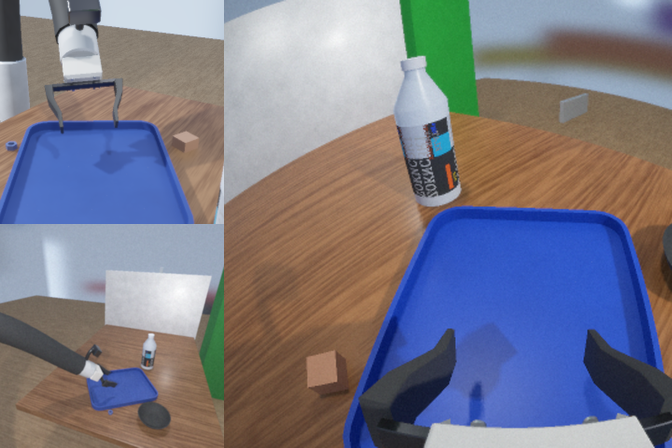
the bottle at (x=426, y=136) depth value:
30 cm
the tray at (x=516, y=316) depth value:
21 cm
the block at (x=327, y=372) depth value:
18 cm
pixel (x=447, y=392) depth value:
17 cm
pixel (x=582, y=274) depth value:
22 cm
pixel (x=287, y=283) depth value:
30 cm
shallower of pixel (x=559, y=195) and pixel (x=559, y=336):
pixel (x=559, y=336)
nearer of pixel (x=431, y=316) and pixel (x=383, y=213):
pixel (x=431, y=316)
